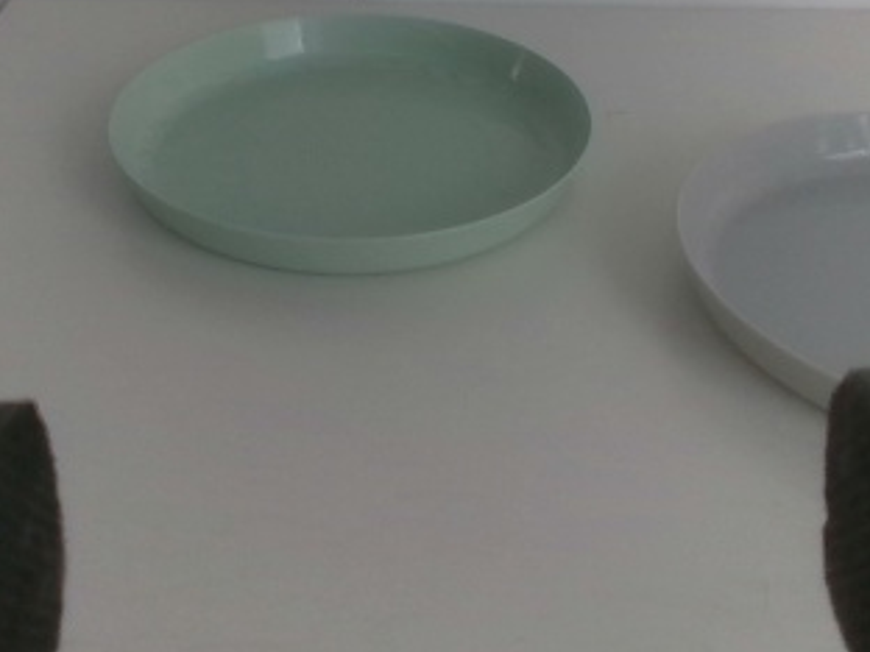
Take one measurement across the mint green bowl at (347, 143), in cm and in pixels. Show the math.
True span ≈ 19.0 cm
Edges: (112, 143), (586, 143)
Span in pixels = 586 - 112 = 474 px
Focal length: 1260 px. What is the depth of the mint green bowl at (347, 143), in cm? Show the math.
Depth = focal length · true span / span in pixels = 1260 · 19.0 / 474 = 50.5 cm
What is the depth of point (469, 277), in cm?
44.5
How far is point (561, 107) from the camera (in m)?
0.532
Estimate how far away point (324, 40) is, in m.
0.596
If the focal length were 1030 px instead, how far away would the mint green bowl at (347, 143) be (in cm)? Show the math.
Depth = focal length · true span / span in pixels = 1030 · 19.0 / 474 = 41.3 cm
